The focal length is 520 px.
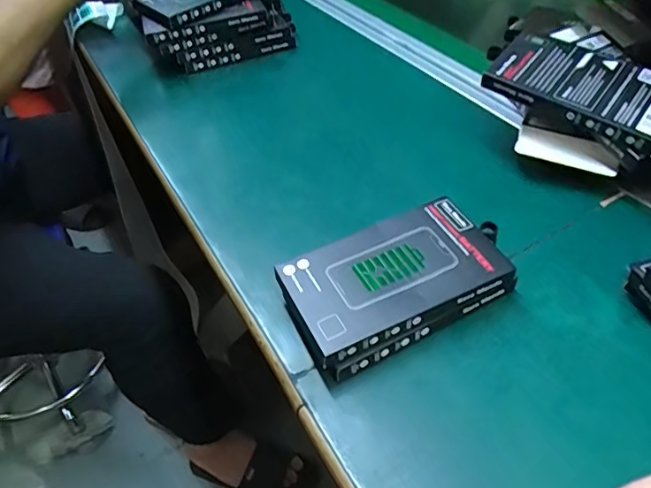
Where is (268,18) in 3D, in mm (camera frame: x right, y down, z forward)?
(-63, -249, 576)

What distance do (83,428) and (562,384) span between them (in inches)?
37.50

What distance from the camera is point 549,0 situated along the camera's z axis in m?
1.046

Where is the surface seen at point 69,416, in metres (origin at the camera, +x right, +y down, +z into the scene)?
(-0.482, 0.325, 0.982)

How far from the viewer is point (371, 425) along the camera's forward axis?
0.283 metres

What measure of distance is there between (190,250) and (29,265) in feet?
1.618

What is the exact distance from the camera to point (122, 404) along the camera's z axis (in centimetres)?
101.7

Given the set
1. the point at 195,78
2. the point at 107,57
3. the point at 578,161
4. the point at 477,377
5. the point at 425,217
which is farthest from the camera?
the point at 107,57

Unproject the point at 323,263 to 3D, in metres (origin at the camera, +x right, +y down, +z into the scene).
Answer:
(-0.001, 0.012, 0.331)

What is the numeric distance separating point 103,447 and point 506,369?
931 mm

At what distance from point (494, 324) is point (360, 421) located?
104 millimetres

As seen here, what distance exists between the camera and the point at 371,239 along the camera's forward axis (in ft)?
1.121

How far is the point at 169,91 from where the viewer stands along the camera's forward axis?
603mm

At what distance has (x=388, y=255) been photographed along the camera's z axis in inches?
13.06

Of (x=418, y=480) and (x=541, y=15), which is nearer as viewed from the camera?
(x=418, y=480)

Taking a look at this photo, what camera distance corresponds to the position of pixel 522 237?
38.2 centimetres

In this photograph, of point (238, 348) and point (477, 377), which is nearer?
point (477, 377)

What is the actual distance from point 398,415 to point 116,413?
2.911 ft

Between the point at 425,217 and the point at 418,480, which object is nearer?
the point at 418,480

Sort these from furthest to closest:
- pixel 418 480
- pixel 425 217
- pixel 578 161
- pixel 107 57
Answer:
1. pixel 107 57
2. pixel 578 161
3. pixel 425 217
4. pixel 418 480

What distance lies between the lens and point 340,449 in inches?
10.90

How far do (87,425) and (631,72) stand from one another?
3.359 ft

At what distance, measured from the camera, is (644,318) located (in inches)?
12.44
